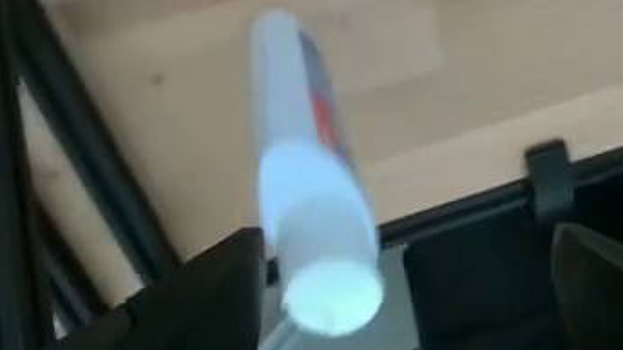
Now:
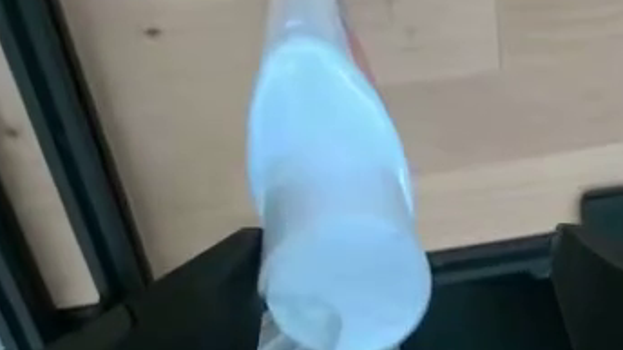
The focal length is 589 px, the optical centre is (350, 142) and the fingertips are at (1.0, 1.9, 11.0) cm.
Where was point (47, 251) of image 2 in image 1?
[96, 262]
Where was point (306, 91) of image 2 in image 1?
[294, 171]
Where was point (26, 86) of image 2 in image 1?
[66, 142]
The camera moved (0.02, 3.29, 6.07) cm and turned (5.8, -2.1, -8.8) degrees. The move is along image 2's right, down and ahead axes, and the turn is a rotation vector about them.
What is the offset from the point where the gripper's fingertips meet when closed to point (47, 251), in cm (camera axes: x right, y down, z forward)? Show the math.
Match in image 1: (96, 262)
Lens distortion: small
Without the rotation = (96, 262) rotated by (-5.8, 2.1, 8.8) degrees = (96, 284)
Disparity in x = 96 - 47 = 49 px
Pixels from centre = 96 - 350 = -254 px
Depth = (focal length × move right - pixels from centre × move ahead) / disparity = (589 × 0.02 - (-254) × 6.07) / 49 = (11.78 - (-1541.78)) / 49 = 1553.56 / 49 = 31.7 cm
Right of the camera ≈ -16.5 cm
Down from the camera ≈ 5.9 cm
Offset = (right, down, depth) - fingertips = (-16.5, 5.9, 31.7) - (1.0, 1.9, 11.0) = (-17.5, 4.0, 20.7) cm
Between the fingers? no
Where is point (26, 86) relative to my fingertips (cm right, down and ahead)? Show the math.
Match in image 1: (66, 142)
Lens distortion: small
Without the rotation = (66, 142) rotated by (-5.8, 2.1, 8.8) degrees = (90, 160)
Disparity in y = 160 - 86 = 74 px
Pixels from centre = 160 - 142 = 18 px
Depth = (focal length × move down - pixels from centre × move ahead) / disparity = (589 × 3.29 - 18 × 6.07) / 74 = (1937.81 - 109.26) / 74 = 1828.55 / 74 = 24.7 cm
Right of the camera = (x - centre x) × depth / focal length = (26 - 350) × 24.7 / 589 = -13.6 cm
Down from the camera = (y - centre y) × depth / focal length = (86 - 142) × 24.7 / 589 = -2.3 cm
Offset = (right, down, depth) - fingertips = (-13.6, -2.3, 24.7) - (1.0, 1.9, 11.0) = (-14.6, -4.2, 13.7) cm
Between the fingers? no
